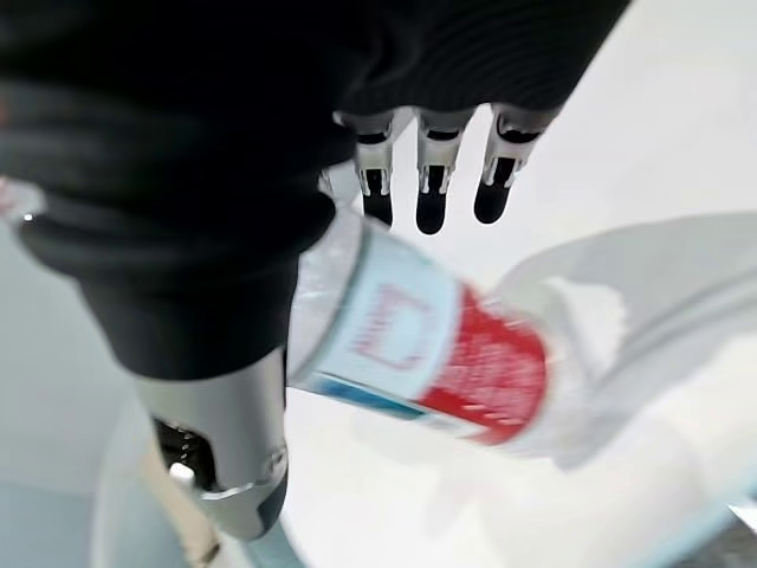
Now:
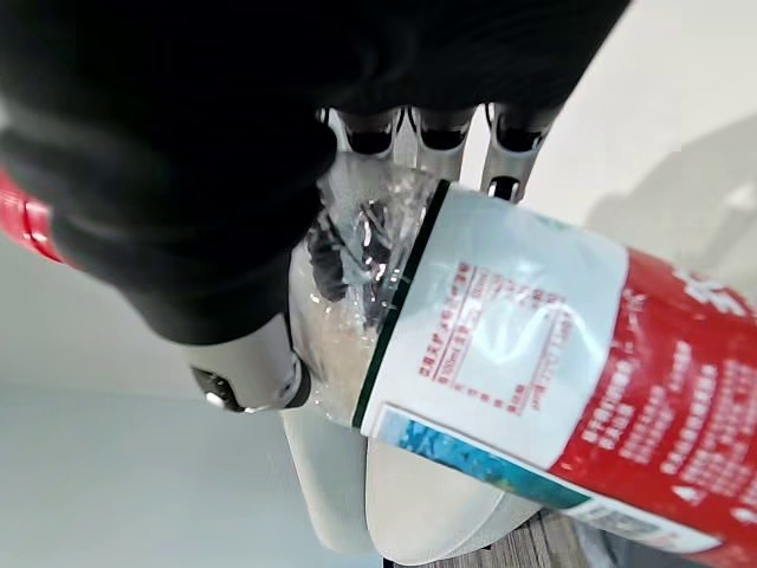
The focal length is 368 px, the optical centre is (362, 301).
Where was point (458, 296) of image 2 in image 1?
moved
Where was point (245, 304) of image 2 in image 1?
on the gripper
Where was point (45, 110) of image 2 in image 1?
on the gripper
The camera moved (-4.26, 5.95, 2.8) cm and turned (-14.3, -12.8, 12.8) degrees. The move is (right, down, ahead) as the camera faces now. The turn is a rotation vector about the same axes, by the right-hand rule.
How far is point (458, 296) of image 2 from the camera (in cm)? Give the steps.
Same point in image 1: it moved, so can't triangulate
Depth by eye ≈ 6.6 cm
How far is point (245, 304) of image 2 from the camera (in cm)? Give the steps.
Same point in image 1: it moves with the camera, so can't triangulate
Depth by eye ≈ 5.6 cm
